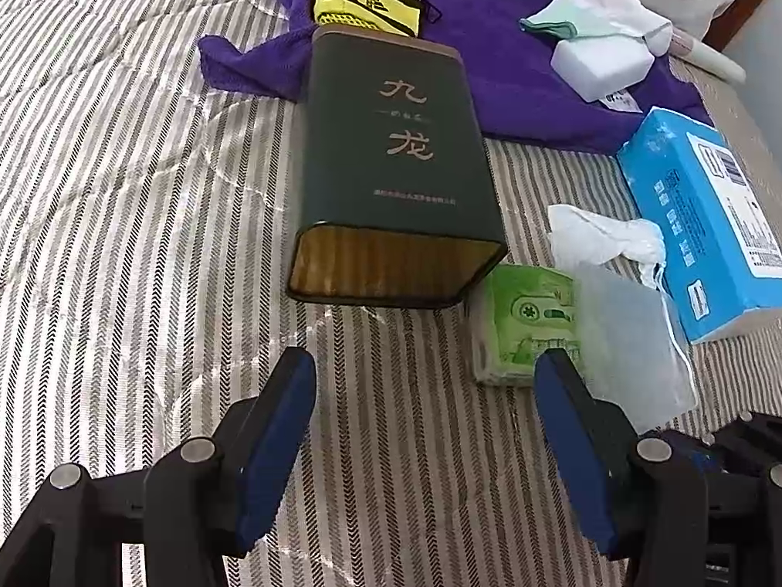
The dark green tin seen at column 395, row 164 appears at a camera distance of 174 mm.
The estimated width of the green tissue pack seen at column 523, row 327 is 51 mm.
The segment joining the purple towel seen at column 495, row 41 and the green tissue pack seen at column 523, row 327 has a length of 254 mm.
